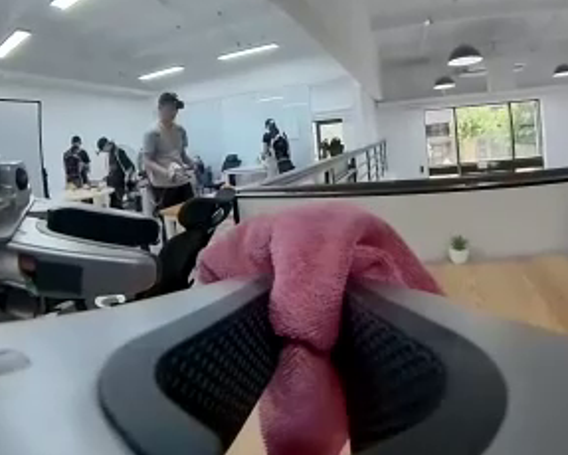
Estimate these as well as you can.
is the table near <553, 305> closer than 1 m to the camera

yes

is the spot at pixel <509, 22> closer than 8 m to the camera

yes

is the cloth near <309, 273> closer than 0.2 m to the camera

yes

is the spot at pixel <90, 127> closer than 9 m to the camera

yes

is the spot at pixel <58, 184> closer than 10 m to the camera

yes

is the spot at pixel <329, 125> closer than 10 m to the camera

yes

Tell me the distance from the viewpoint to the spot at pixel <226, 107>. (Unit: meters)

~5.84 m

